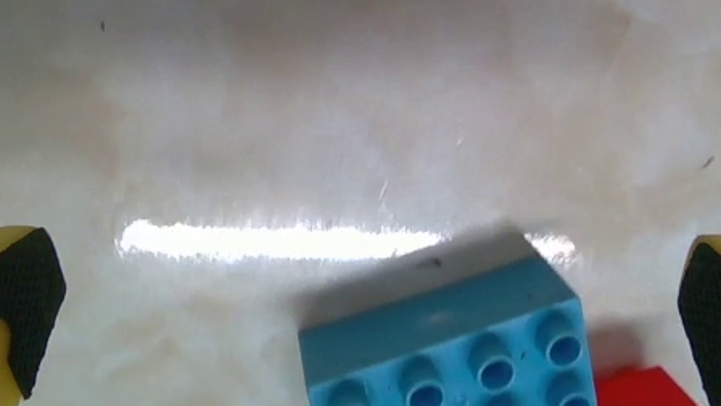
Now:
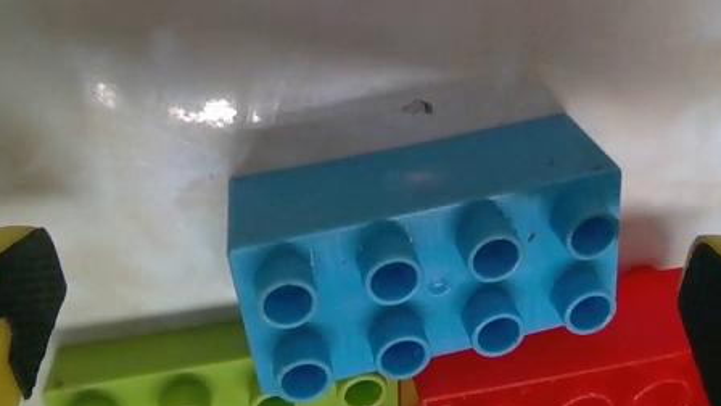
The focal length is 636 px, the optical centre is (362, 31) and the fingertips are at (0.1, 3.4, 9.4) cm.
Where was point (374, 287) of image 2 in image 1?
[412, 405]
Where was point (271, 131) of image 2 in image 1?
[324, 292]
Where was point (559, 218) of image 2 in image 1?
[540, 339]
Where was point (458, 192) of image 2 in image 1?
[466, 326]
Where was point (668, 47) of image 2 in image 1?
[608, 197]
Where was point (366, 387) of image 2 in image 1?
out of view
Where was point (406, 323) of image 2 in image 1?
out of view
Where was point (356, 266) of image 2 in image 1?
[398, 391]
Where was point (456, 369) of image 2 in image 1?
out of view
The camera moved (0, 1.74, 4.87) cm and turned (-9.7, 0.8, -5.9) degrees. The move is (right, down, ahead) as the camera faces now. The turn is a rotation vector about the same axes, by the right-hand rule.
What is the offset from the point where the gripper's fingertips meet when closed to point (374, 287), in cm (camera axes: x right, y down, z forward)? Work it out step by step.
Same point in image 1: (412, 405)
Lens distortion: small, but the shift is too small to rely on once the turn is undone
Depth ≈ 9.7 cm
Right of the camera = (x - centre x) × depth / focal length = (374 - 362) × 9.7 / 636 = 0.2 cm
Down from the camera = (y - centre y) × depth / focal length = (287 - 31) × 9.7 / 636 = 3.9 cm
Offset = (right, down, depth) - fingertips = (0.2, 3.9, 9.7) - (0.1, 3.4, 9.4) = (0.1, 0.5, 0.3) cm
If I closed now, would that point be between the fingertips? yes
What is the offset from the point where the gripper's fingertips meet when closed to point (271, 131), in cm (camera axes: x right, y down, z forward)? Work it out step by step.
Same point in image 1: (324, 292)
Lens distortion: small, but the shift is too small to rely on once the turn is undone
Depth ≈ 10.9 cm
Right of the camera = (x - centre x) × depth / focal length = (271 - 362) × 10.9 / 636 = -1.6 cm
Down from the camera = (y - centre y) × depth / focal length = (131 - 31) × 10.9 / 636 = 1.7 cm
Offset = (right, down, depth) - fingertips = (-1.6, 1.7, 10.9) - (0.1, 3.4, 9.4) = (-1.7, -1.7, 1.5) cm
If I closed now, would that point be between the fingertips? no
